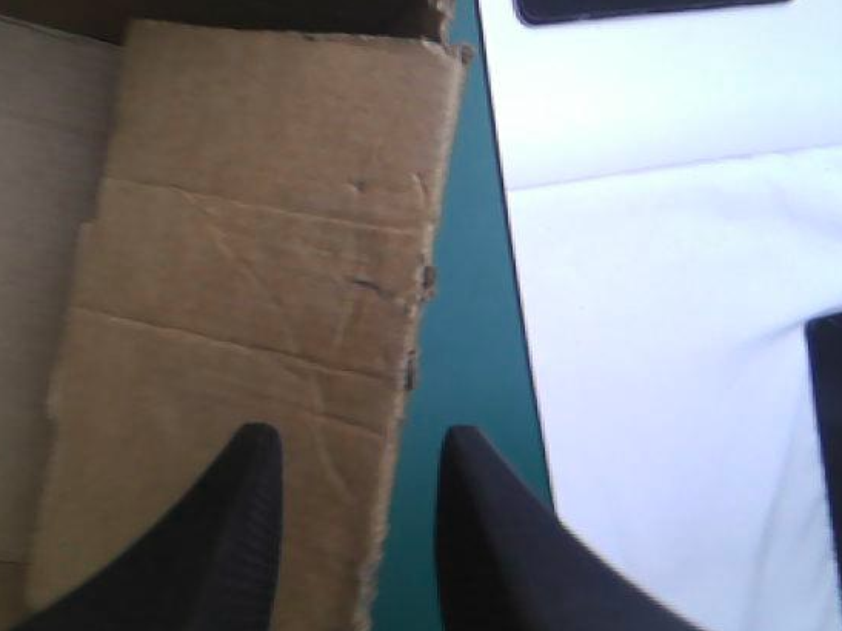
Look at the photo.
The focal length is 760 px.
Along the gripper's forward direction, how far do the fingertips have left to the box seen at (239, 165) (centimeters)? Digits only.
10.4
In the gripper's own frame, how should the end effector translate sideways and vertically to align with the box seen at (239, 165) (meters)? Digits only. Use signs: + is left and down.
(0.033, -0.029)
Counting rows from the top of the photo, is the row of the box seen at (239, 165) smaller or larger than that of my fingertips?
smaller
